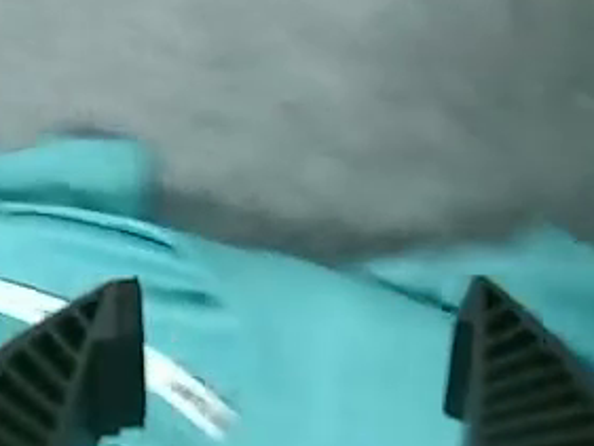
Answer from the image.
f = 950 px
Question: Guess how far the point at (571, 153) is from the lens. Answer in inches. Just the number.
Answer: 11.4

Question: How much farther from the viewer is the point at (163, 303) than the point at (565, 373)? Answer in inches. Just the number.
Answer: 7.4

Question: I'd like the distance from the camera to the point at (277, 60). Answer in inches. Just the number.
Answer: 12.2

Question: depth from camera for the point at (341, 351)
Answer in inches. Just the number.
Answer: 11.3

Question: Depth reading at the point at (554, 140)? Answer in inches. Just the number.
Answer: 11.4

Question: Where along the depth axis is the point at (85, 17), counting from the camera? Answer in inches. Just the number.
Answer: 12.8

Question: Straight-line distance, the point at (85, 17) to the point at (277, 60)? Answer in inches. Just the number.
Answer: 2.8

Question: distance the point at (565, 373) and the point at (554, 140)
Answer in inches. Just the number.
Answer: 7.4

